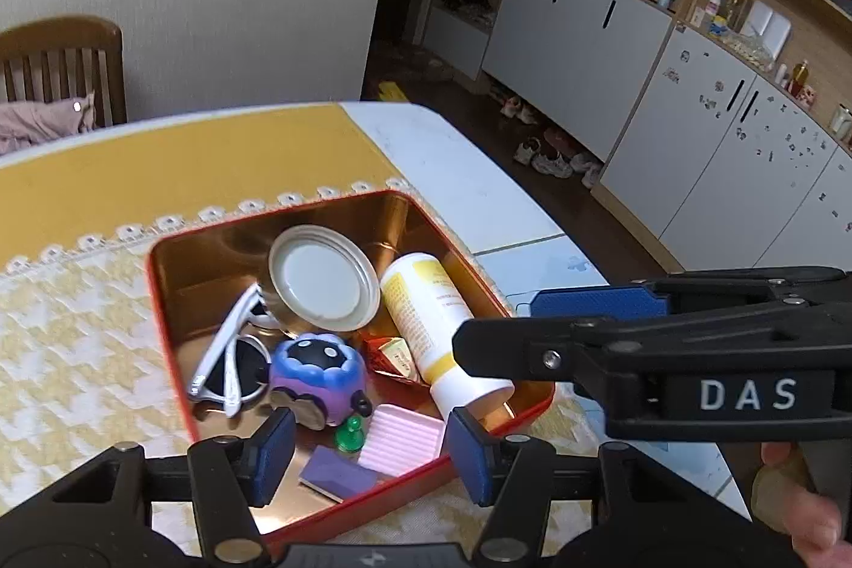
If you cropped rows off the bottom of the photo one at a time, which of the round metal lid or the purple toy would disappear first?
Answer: the purple toy
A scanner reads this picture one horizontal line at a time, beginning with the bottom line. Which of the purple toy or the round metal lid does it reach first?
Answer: the purple toy
